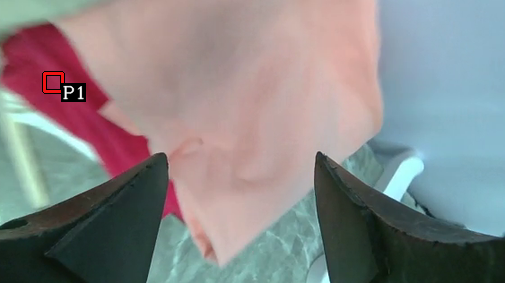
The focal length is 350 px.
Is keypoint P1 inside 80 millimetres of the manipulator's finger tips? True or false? False
